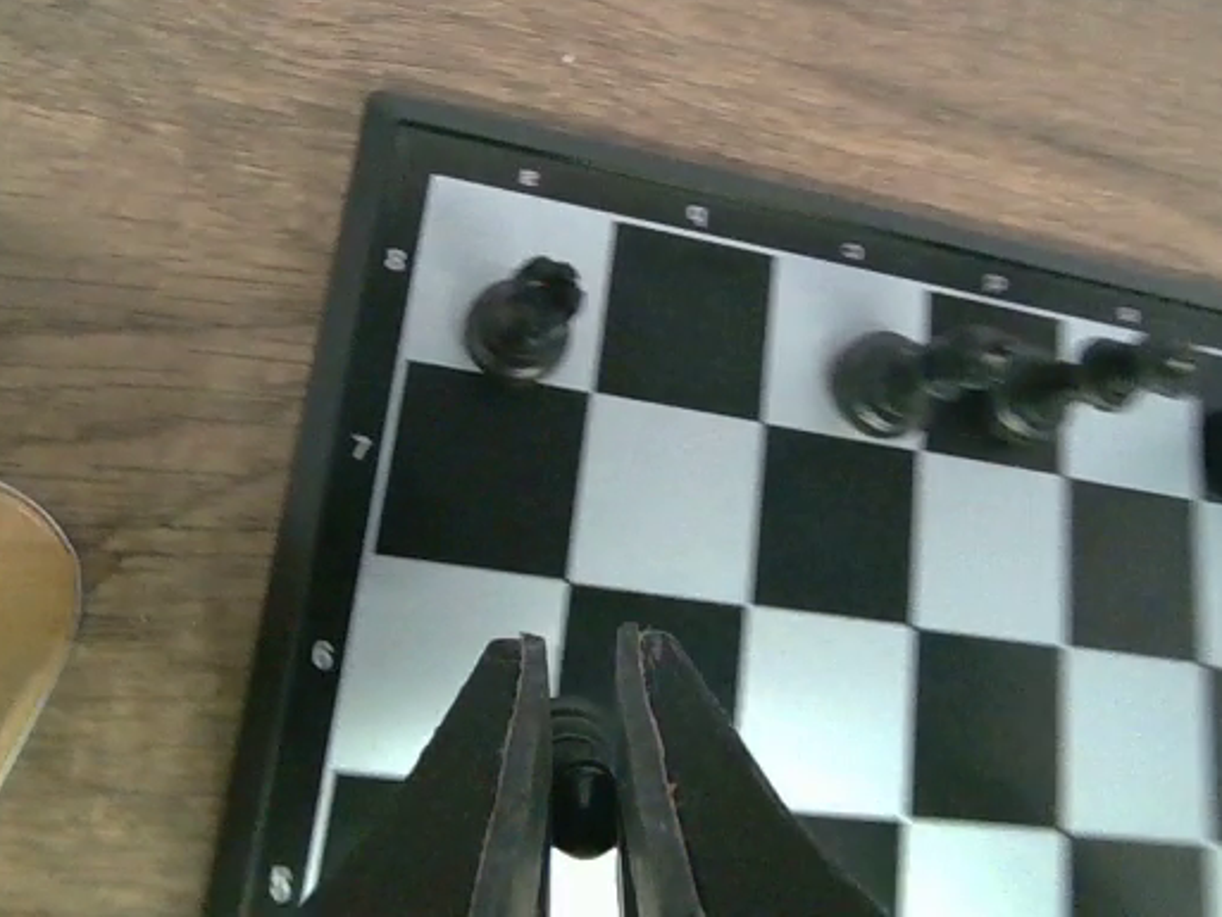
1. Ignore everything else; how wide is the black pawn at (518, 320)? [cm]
Maybe 1.6 centimeters.
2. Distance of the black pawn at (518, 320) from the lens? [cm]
The camera is 15.1 centimeters from the black pawn at (518, 320).
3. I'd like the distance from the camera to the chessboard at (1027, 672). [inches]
That's 6.6 inches.
